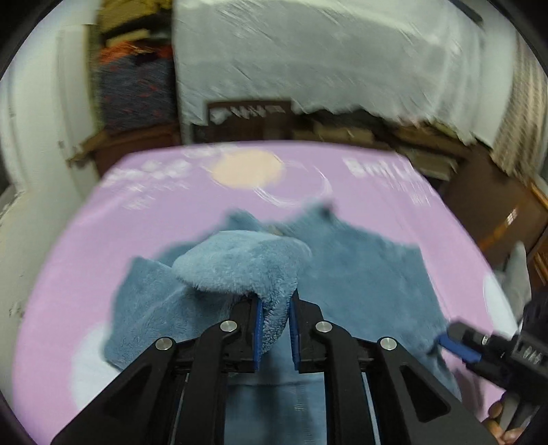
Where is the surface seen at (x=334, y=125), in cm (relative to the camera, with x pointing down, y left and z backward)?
(-58.8, -32.7, -101.6)

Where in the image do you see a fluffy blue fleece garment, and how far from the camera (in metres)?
(359, 274), 0.239 metres

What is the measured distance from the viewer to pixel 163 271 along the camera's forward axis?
199mm

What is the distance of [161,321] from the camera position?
0.519 feet

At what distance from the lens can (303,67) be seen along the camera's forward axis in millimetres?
751

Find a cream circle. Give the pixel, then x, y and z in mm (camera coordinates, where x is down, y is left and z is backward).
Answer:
[247, 169], at (-133, 59, -430)

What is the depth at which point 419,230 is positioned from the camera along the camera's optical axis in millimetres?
333

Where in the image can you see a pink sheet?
[68, 274]

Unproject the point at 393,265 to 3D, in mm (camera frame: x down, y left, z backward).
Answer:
(45, -158, -247)

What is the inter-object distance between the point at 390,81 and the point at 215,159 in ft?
3.399

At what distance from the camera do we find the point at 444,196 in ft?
4.196

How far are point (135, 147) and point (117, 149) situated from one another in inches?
5.52

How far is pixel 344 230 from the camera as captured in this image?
28.4 centimetres

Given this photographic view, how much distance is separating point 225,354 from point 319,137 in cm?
117.6

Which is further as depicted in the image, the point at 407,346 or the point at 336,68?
the point at 336,68

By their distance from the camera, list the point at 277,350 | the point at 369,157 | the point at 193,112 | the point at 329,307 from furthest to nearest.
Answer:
1. the point at 193,112
2. the point at 369,157
3. the point at 329,307
4. the point at 277,350

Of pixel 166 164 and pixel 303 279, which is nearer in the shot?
pixel 303 279

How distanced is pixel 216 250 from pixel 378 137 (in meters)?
1.295

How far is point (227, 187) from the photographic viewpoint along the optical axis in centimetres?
38.5

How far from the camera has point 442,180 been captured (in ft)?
4.074
